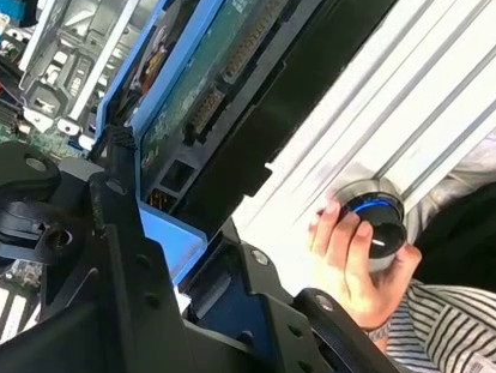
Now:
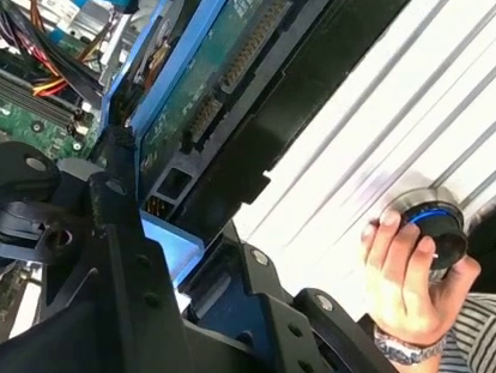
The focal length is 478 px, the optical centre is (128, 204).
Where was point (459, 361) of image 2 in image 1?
[418, 348]
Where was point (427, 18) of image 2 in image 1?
hidden
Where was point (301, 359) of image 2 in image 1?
on the gripper
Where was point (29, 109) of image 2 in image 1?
out of view
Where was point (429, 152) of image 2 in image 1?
[366, 148]
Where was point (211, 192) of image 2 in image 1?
moved
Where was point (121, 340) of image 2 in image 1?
on the gripper
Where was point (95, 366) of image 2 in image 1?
on the gripper
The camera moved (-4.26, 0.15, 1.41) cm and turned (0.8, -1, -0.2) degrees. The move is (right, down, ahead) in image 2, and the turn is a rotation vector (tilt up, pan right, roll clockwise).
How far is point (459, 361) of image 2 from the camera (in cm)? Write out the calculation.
Match in image 1: (418, 348)
Lens distortion: too large to triangulate
Depth by eye ~ 74.0 cm
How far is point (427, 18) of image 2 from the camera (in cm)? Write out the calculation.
Match in image 1: hidden, so can't triangulate
Depth by eye ~ 38.1 cm
